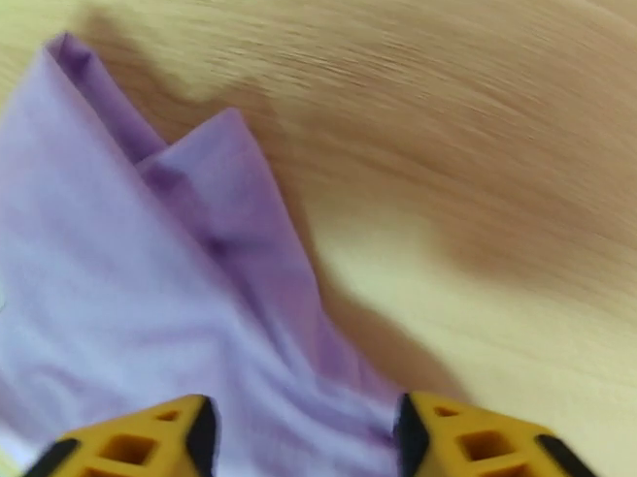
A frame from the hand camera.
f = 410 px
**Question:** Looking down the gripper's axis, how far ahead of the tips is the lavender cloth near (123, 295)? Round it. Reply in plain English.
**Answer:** About 6 cm, forward only.

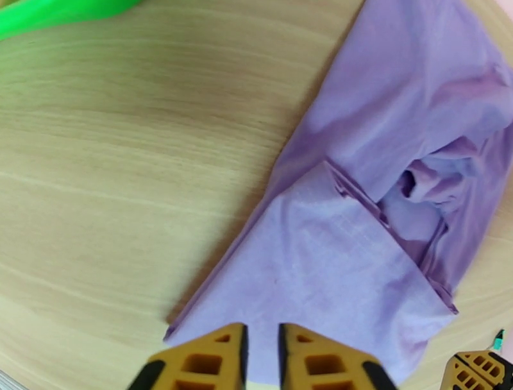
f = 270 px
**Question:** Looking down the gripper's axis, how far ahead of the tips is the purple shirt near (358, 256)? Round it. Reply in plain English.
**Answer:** About 9 cm, forward only.

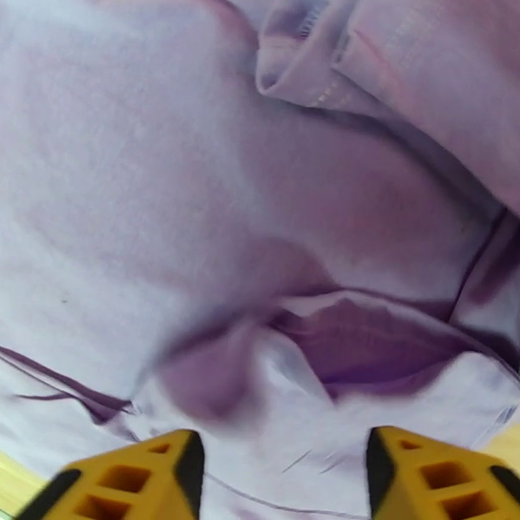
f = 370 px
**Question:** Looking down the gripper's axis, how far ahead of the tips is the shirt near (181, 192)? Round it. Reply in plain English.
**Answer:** About 6 cm, forward only.

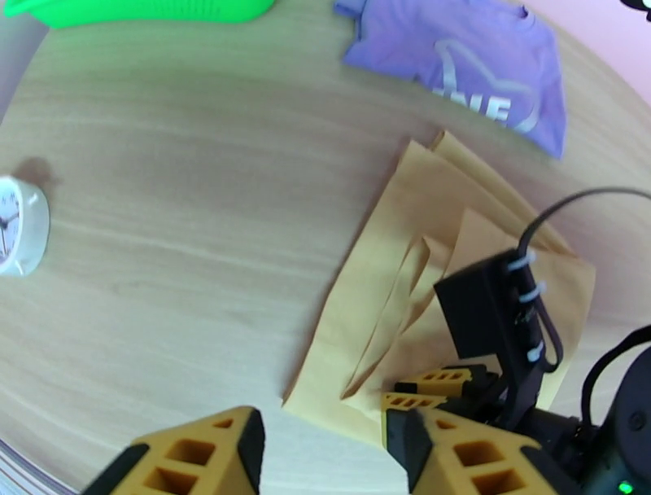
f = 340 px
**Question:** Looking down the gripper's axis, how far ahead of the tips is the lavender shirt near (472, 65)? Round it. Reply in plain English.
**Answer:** About 23 cm, forward only.

